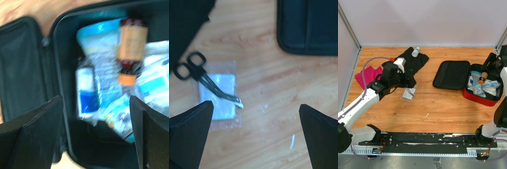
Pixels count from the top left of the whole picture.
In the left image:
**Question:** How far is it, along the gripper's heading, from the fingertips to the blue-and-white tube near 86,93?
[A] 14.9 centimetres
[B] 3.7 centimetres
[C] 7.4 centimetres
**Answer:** [C]

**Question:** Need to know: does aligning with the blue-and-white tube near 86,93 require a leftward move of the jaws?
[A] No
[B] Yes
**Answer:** [B]

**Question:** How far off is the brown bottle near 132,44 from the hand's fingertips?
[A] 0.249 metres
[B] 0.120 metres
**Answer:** [B]

